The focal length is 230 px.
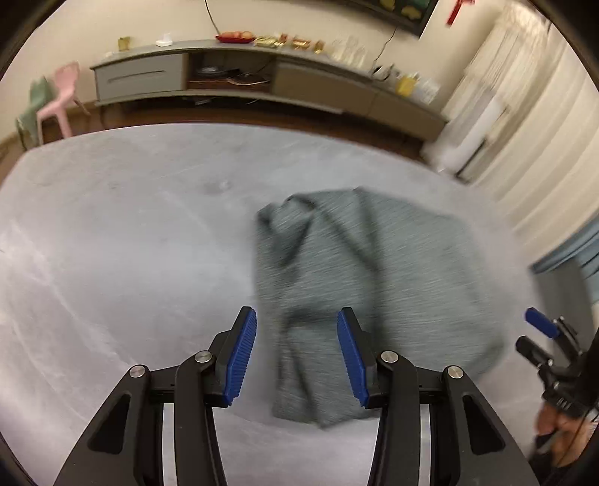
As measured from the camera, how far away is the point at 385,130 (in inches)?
51.07

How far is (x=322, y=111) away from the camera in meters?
1.193

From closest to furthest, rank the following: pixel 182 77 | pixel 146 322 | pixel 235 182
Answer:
1. pixel 146 322
2. pixel 235 182
3. pixel 182 77

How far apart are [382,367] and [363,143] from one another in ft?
4.535

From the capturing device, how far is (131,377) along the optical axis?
0.188 feet

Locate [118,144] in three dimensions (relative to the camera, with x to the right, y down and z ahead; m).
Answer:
(-0.214, -0.134, 0.194)

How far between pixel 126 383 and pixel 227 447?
0.288ft

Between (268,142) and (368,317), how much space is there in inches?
8.63

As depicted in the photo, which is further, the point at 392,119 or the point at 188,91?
the point at 392,119

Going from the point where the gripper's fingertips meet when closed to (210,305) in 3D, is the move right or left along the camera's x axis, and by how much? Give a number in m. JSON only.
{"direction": "left", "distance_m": 0.057}

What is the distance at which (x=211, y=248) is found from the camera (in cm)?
16.7

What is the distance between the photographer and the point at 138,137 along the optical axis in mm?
207

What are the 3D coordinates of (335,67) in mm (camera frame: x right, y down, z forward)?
(201, -970, 884)

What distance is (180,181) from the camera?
19.0 cm

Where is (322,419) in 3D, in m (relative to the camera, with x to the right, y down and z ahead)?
(0.017, 0.105, 0.121)

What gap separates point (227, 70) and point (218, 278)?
135.8cm

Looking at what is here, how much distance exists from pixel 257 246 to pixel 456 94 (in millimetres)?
1818

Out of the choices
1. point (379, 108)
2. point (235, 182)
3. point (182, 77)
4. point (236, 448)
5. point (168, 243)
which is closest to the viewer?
point (236, 448)

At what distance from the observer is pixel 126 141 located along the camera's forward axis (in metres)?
0.200

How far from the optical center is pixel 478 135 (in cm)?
109.5

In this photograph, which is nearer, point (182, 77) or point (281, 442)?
point (281, 442)

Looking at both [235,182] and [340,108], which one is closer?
[235,182]

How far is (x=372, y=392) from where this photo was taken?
0.062 m

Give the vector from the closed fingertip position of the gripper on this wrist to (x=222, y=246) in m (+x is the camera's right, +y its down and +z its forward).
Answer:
(-0.056, -0.042, 0.039)

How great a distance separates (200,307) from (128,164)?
17.9cm

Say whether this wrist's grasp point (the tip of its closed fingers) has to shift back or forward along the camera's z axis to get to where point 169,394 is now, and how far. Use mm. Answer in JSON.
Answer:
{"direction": "back", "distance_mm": 71}

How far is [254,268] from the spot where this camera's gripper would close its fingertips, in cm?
5.5
